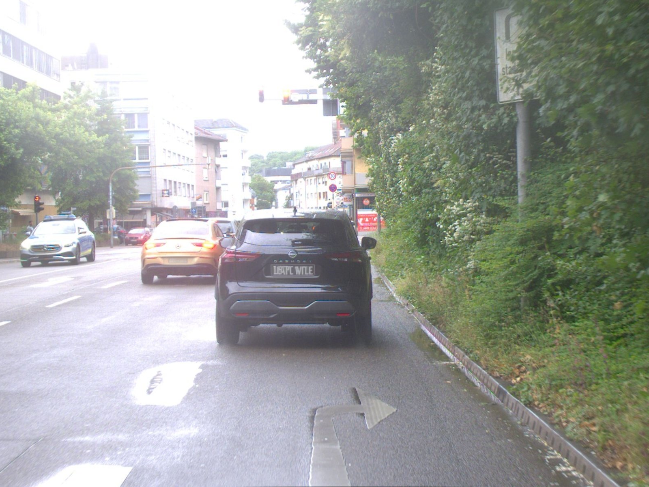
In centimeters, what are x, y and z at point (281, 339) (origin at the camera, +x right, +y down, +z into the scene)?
(-47, 105, 1523)

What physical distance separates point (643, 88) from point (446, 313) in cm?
1082

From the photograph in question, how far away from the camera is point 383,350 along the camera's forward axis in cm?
1528

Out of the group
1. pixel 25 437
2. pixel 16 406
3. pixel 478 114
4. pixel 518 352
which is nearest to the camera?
pixel 25 437

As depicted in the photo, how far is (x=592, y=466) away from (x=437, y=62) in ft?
31.3

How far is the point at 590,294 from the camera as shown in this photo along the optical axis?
39.5ft

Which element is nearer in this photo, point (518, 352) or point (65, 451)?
point (65, 451)

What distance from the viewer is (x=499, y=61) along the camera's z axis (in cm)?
1319

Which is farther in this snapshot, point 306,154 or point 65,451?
point 306,154

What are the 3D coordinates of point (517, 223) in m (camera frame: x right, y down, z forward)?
(1.84, -0.19, 13.24)

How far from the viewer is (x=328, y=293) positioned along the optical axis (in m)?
15.3

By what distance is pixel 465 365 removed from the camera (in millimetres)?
14334

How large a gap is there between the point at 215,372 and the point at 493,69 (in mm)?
4636

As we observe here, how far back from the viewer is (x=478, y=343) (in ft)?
46.0

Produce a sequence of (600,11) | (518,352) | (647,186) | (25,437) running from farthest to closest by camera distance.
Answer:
(518,352), (25,437), (647,186), (600,11)

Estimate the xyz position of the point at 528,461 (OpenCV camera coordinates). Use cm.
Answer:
(129, 137, 880)

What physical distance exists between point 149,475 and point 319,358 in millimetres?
7072

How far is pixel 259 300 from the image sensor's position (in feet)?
50.0

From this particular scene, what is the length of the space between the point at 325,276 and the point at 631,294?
542 cm

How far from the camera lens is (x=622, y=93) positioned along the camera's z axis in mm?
7302

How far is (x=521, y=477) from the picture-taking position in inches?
324

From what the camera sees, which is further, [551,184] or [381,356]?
[381,356]

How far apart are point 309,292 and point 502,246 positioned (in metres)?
2.91
